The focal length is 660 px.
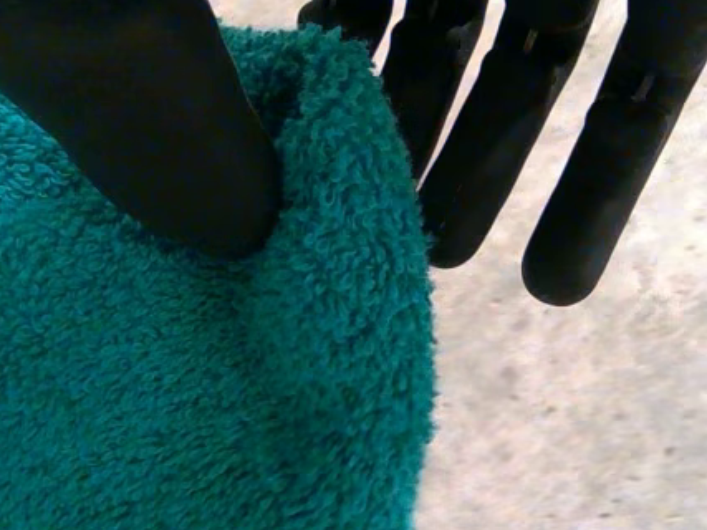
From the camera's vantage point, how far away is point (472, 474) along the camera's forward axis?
573 mm

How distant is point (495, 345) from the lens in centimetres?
59.3

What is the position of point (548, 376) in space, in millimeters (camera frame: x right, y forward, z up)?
(173, 575, -99)

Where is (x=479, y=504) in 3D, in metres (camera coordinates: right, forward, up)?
(0.111, 0.566, -0.211)

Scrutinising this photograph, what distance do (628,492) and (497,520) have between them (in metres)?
0.11

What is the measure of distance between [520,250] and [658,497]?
24.0 centimetres

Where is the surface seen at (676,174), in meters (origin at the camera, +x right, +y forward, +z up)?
(0.291, 0.584, 0.081)

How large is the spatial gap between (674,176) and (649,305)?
0.12m

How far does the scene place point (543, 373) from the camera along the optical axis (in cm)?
57.6

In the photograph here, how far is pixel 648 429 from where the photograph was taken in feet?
1.78

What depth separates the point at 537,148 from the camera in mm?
624

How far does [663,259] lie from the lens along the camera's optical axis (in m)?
0.57

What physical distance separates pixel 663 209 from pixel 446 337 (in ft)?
0.74

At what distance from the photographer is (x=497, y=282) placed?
60.5 cm

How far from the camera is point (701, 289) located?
55.7 cm

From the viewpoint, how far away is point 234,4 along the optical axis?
75.4 cm
